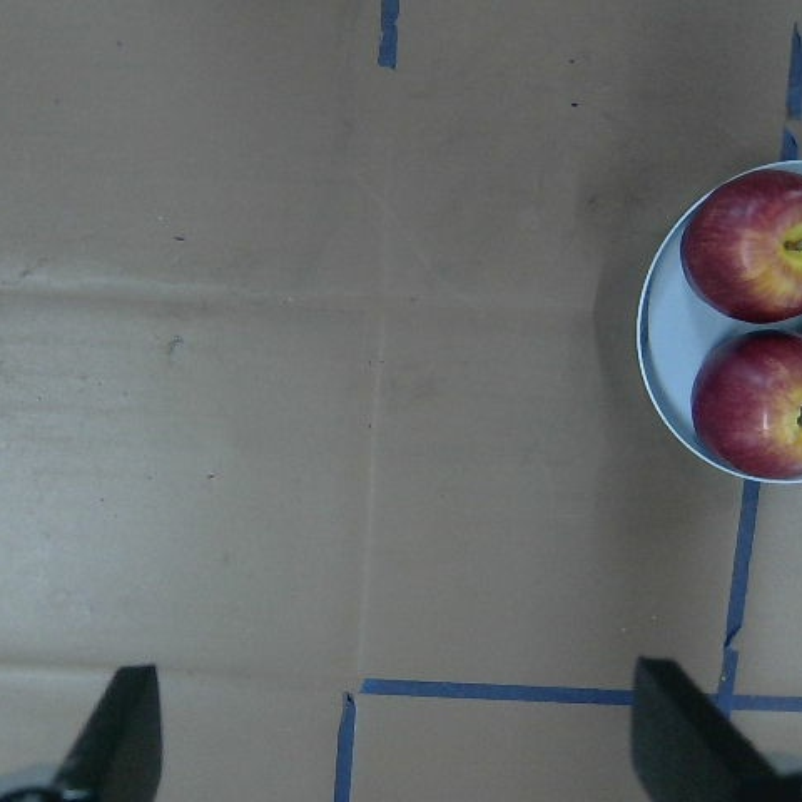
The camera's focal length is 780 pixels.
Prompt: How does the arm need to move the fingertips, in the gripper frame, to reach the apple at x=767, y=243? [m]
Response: right: 0.202 m, then up: 0.110 m, then forward: 0.238 m

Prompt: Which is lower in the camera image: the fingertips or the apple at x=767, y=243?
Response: the fingertips

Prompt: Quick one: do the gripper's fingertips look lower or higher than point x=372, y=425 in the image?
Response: lower

